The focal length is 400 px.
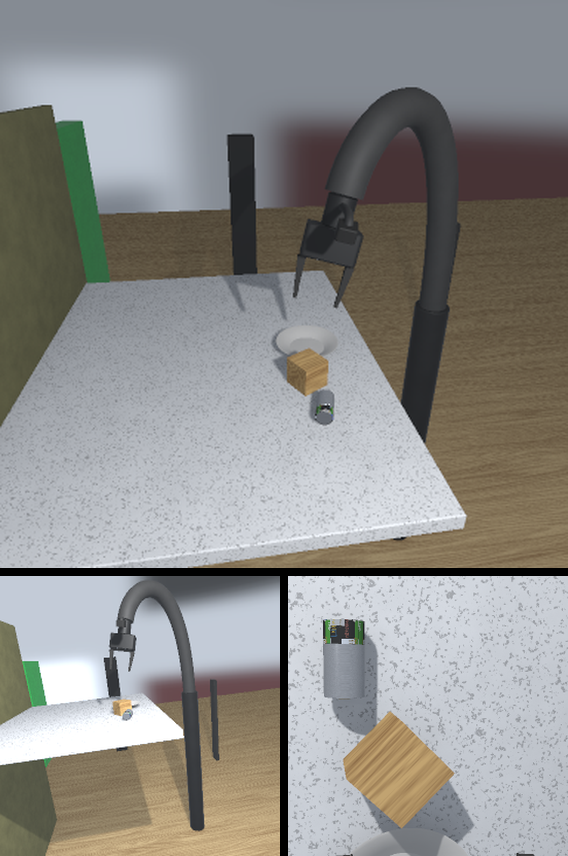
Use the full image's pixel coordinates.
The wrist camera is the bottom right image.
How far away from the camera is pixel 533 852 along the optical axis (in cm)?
41.1

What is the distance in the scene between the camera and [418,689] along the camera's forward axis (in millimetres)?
356

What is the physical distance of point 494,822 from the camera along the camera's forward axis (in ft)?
1.294

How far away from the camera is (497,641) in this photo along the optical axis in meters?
0.368

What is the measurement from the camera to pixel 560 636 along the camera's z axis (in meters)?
0.383

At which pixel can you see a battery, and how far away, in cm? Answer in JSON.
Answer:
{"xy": [344, 658], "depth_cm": 30.3}

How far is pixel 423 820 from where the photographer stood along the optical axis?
375 mm

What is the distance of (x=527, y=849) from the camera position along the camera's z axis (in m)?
0.408

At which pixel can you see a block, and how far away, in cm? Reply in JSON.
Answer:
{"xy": [395, 769], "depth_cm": 29.9}

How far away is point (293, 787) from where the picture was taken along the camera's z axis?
1.117ft
